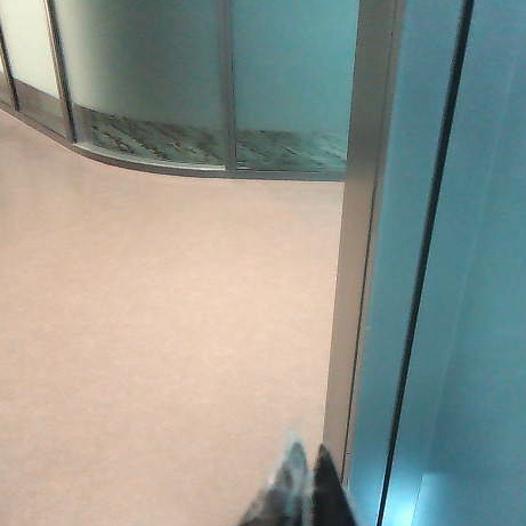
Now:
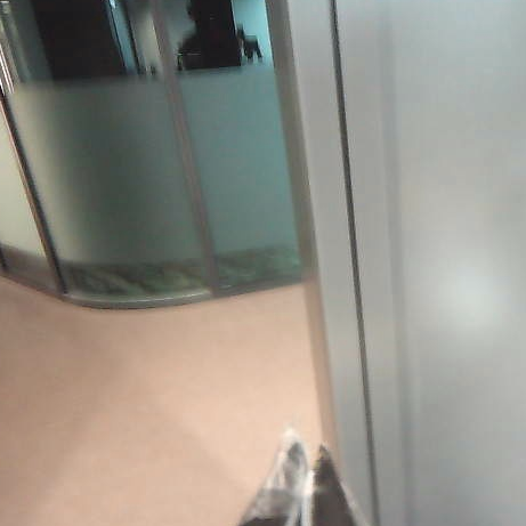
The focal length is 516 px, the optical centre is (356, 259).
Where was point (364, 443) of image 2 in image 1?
[428, 136]
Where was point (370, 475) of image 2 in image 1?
[422, 207]
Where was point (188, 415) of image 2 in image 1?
[181, 281]
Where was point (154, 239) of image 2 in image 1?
[174, 99]
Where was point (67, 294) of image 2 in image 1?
[77, 145]
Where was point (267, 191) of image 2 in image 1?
[304, 68]
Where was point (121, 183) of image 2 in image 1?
[147, 26]
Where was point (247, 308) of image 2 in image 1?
[261, 194]
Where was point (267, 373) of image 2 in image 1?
[271, 258]
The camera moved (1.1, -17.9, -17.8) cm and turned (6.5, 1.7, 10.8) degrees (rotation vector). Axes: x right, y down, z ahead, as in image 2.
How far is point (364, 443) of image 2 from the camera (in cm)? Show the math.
In image 1: (428, 136)
Lens distortion: small
Without the rotation = (428, 136) rotated by (-6.5, -1.7, -10.8) degrees = (393, 187)
Parallax in y = 187 − 443 = -256 px
Pixels from centre = 187 − 259 = -72 px
Depth = (focal length × move down − pixels from centre × move ahead) / parallax = (516 × (-17.9) − (-72) × (-17.8)) / (-256) = (-9236.4 − 1281.6) / (-256) = -10518 / (-256) = 41.1 cm
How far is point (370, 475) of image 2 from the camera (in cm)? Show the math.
In image 1: (422, 207)
Lens distortion: small
Without the rotation = (422, 207) rotated by (-6.5, -1.7, -10.8) degrees = (401, 256)
Parallax in y = 256 − 475 = -219 px
Pixels from centre = 256 − 259 = -3 px
Depth = (focal length × move down − pixels from centre × move ahead) / parallax = (516 × (-17.9) − (-3) × (-17.8)) / (-219) = (-9236.4 − 53.4) / (-219) = -9289.8 / (-219) = 42.4 cm
